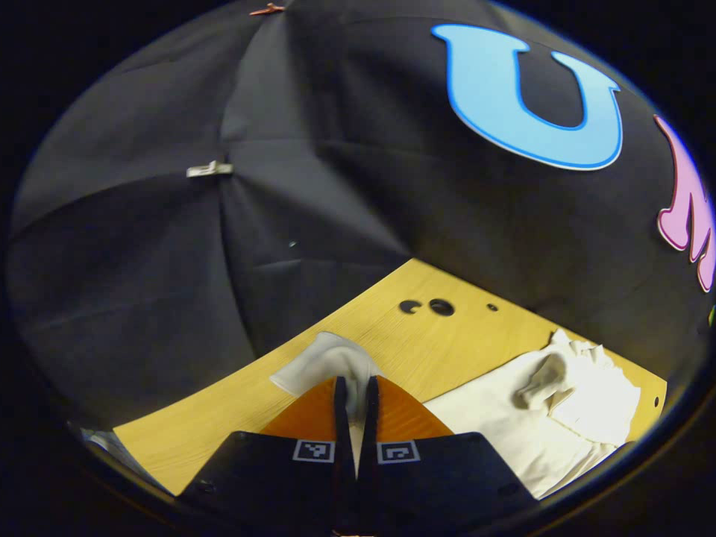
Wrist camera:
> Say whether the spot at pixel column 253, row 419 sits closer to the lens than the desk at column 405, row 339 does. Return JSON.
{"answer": true}
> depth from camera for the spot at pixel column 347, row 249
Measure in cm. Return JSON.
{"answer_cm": 61.0}
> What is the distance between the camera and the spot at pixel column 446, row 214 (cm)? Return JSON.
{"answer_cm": 44.3}
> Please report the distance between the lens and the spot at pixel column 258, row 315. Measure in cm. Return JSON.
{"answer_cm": 62.5}
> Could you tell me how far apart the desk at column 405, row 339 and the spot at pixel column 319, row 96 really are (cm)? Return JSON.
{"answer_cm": 60.8}
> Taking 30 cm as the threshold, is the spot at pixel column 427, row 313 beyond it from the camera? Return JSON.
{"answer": true}
